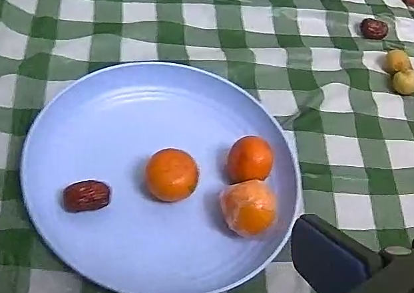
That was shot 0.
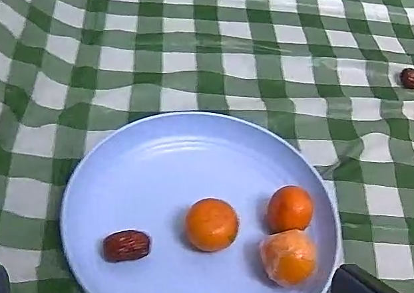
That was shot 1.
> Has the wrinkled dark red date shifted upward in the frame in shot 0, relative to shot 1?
Yes
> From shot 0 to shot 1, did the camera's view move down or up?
Up
